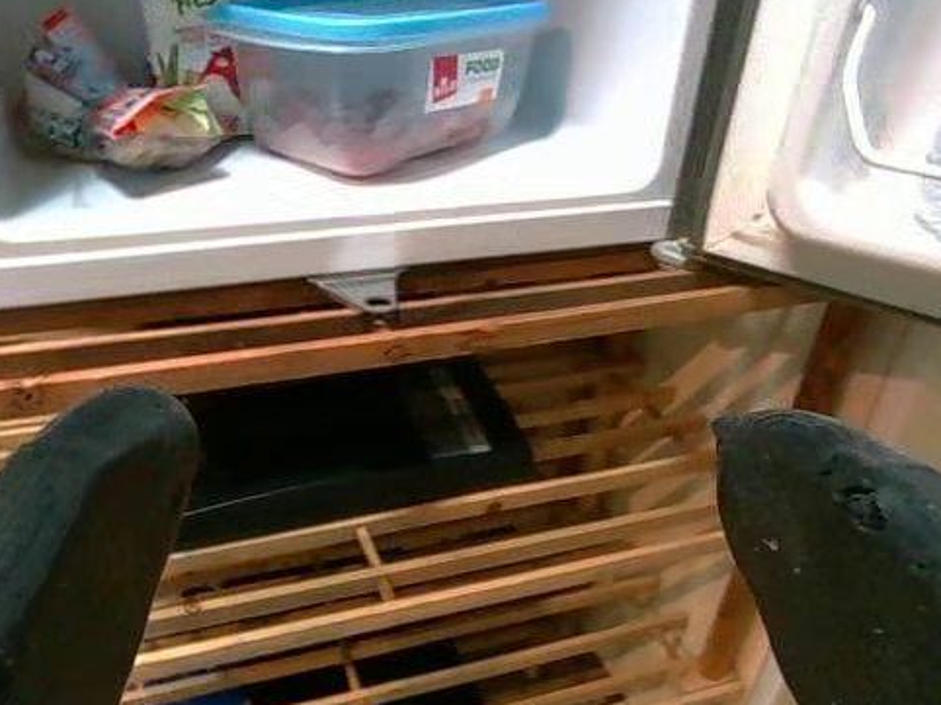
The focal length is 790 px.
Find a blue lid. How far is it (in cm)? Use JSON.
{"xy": [309, 18], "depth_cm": 40.9}
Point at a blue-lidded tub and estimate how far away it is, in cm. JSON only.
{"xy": [366, 81], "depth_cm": 40.8}
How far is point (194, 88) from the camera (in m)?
0.467
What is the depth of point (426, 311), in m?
0.389
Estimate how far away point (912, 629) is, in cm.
6.7
